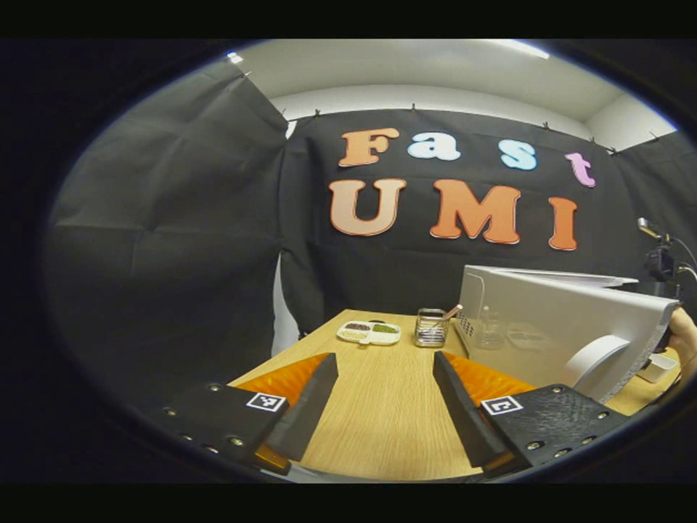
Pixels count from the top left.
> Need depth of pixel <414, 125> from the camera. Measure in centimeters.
The camera is 90.0cm from pixel <414, 125>.
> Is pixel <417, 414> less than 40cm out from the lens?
Yes.
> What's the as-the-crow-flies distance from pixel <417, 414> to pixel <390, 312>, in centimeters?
68.3cm or so.
